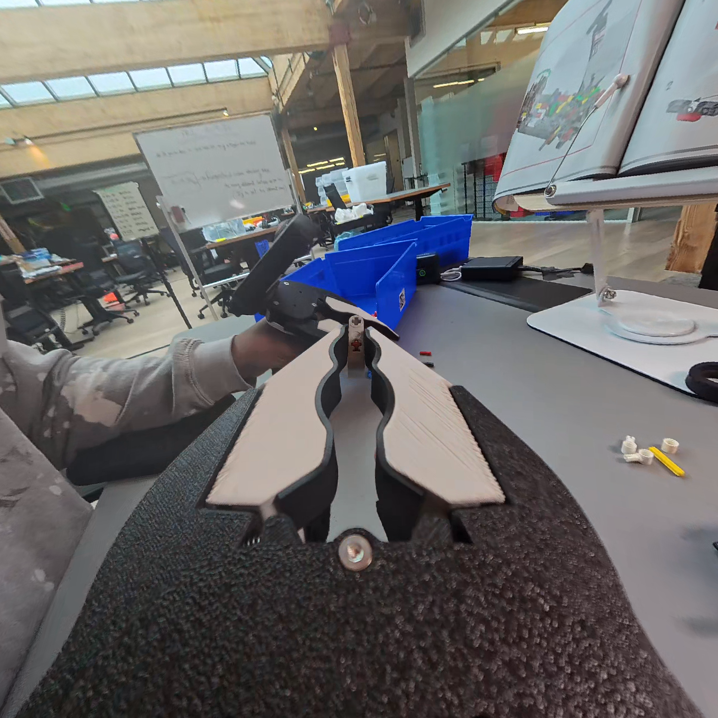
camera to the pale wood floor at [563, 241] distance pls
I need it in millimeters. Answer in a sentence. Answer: From where the picture was taken, the pale wood floor at [563, 241] is about 3161 millimeters away.
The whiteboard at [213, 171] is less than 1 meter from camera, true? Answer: nope
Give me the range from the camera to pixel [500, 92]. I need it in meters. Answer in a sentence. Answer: In this image, the depth of pixel [500, 92] is roughly 4.068 meters.
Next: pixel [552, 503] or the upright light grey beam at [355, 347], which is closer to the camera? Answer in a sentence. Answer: Comparing pixel [552, 503] and the upright light grey beam at [355, 347], the smaller distance from the camera belongs to pixel [552, 503].
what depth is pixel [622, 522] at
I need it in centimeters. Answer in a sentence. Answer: Measured from the camera, pixel [622, 522] is 18.5 centimeters away.
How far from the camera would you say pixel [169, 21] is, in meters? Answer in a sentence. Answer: In camera coordinates, pixel [169, 21] has a depth of 3.883 meters.
